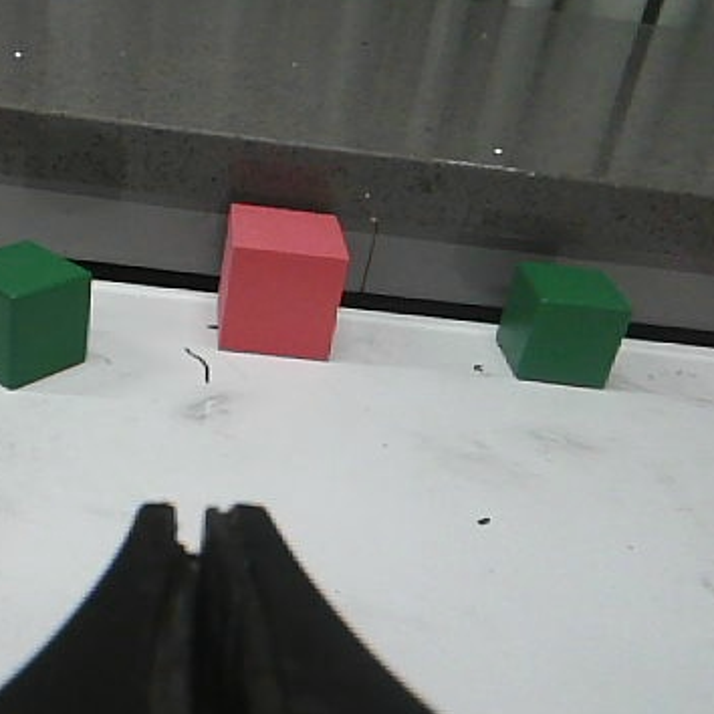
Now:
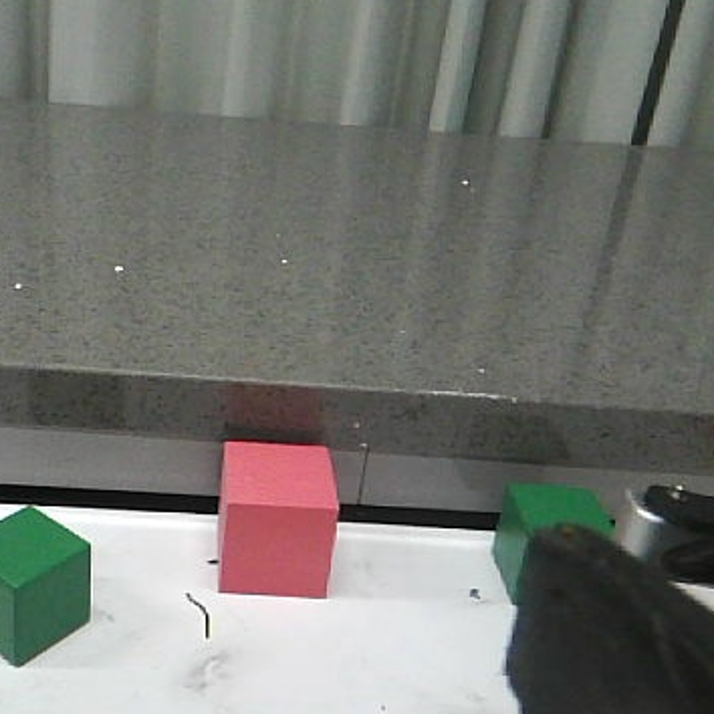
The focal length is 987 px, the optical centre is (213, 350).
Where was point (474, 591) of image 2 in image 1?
[478, 366]
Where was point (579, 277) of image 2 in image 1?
[595, 100]
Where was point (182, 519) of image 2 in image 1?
[181, 293]
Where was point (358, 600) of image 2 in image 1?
[360, 365]
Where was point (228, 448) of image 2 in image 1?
[234, 210]
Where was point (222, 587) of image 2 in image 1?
[222, 345]
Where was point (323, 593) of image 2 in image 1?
[326, 357]
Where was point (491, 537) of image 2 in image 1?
[494, 328]
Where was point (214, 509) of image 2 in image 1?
[215, 285]
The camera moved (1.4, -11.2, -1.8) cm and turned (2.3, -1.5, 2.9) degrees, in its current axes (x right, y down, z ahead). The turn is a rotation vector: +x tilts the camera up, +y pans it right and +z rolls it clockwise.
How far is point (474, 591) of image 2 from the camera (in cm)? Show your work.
Match in image 1: (478, 366)
Lens distortion: small
Without the rotation = (478, 366) rotated by (-2.3, 1.5, -2.9) degrees = (508, 392)
Parallax in y = 392 − 591 = -199 px
Pixels from centre = 392 − 350 = 42 px
Depth = (focal length × move down − pixels from centre × move ahead) ÷ parallax = (987 × (-11.2) − 42 × (-1.8)) ÷ (-199) = (-11054.4 − (-75.6)) ÷ (-199) = -10978.8 ÷ (-199) = 55.2 cm
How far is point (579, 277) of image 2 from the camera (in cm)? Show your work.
Match in image 1: (595, 100)
Lens distortion: small
Without the rotation = (595, 100) rotated by (-2.3, 1.5, -2.9) degrees = (609, 120)
Parallax in y = 120 − 277 = -157 px
Pixels from centre = 120 − 350 = -230 px
Depth = (focal length × move down − pixels from centre × move ahead) ÷ parallax = (987 × (-11.2) − (-230) × (-1.8)) ÷ (-157) = (-11054.4 − 414) ÷ (-157) = -11468.4 ÷ (-157) = 73.0 cm
